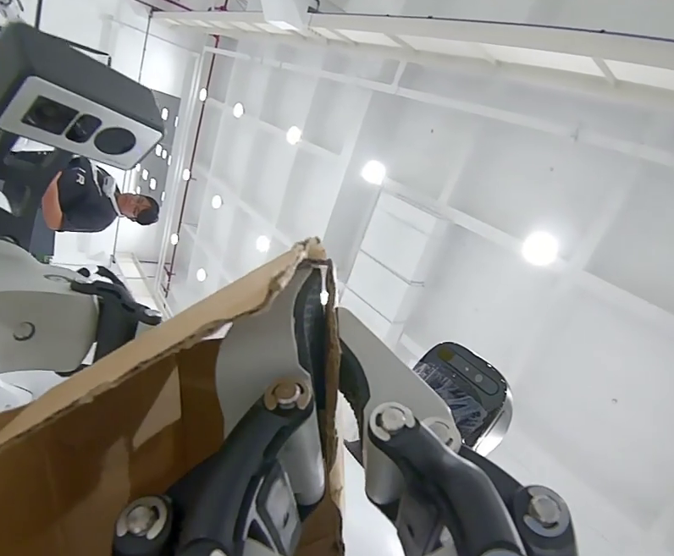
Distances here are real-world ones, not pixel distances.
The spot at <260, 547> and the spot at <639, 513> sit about 5.14 metres from each other.
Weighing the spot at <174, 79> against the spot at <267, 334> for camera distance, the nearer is the spot at <267, 334>.
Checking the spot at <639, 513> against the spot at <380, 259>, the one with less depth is the spot at <639, 513>.
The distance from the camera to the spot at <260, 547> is 0.06 metres.
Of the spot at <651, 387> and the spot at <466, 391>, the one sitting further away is the spot at <651, 387>.
